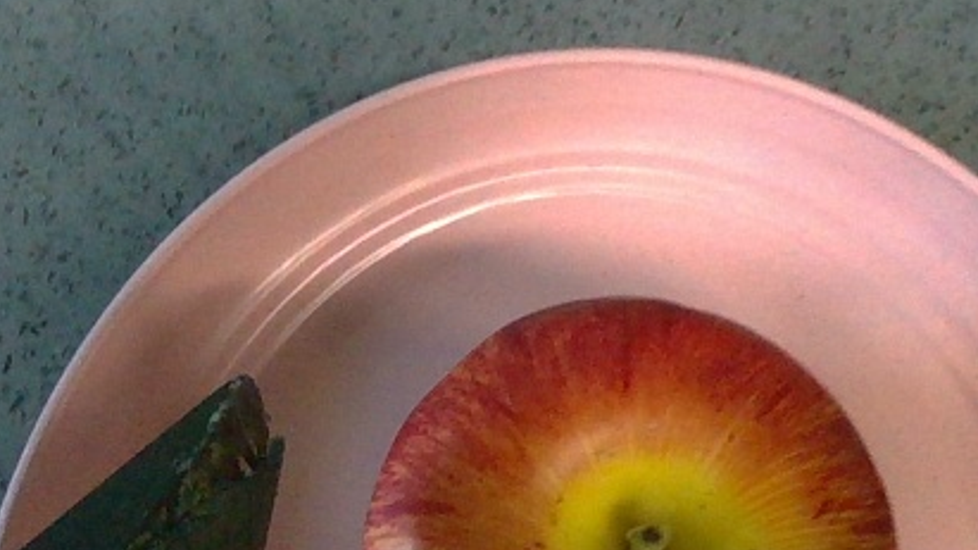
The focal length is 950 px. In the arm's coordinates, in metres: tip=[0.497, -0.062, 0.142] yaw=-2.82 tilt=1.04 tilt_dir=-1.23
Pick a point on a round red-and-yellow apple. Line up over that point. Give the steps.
Round red-and-yellow apple: at (634, 532)
Spot straight below the gripper: (633, 432)
Error right in the picture: about 0.000 m
Error up in the picture: about -0.013 m
Picture right, in the arm's axes = (cos(yaw), sin(yaw)) = (cos(-2.82), sin(-2.82)) = (-0.949, -0.316)
Picture up, in the arm's axes = (-sin(yaw), cos(yaw)) = (0.316, -0.949)
Move = error right * picture right + error up * picture up = 0.000 * (-0.949, -0.316) + (-0.013) * (0.316, -0.949) = (-0.004, 0.012) m
New position = tip + move = (0.497, -0.062) + (-0.004, 0.012) = (0.493, -0.050) m
Distance to move = sqrt((-0.004)^2 + 0.012^2) = 0.013 m
Lined up before moving (within 0.02 m)? 0.013 < 0.02, so yes
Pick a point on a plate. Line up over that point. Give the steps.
Plate: at (484, 194)
Spot straight below the gripper: (633, 432)
Error right in the picture: about -0.024 m
Error up in the picture: about 0.060 m
Picture right, in the arm's axes = (cos(yaw), sin(yaw)) = (cos(-2.82), sin(-2.82)) = (-0.949, -0.316)
Picture up, in the arm's axes = (-sin(yaw), cos(yaw)) = (0.316, -0.949)
Move = error right * picture right + error up * picture up = -0.024 * (-0.949, -0.316) + 0.060 * (0.316, -0.949) = (0.042, -0.049) m
New position = tip + move = (0.497, -0.062) + (0.042, -0.049) = (0.539, -0.111) m
Distance to move = sqrt(0.042^2 + (-0.049)^2) = 0.065 m
Lined up before moving (within 0.02 m)? 0.065 >= 0.02, so no
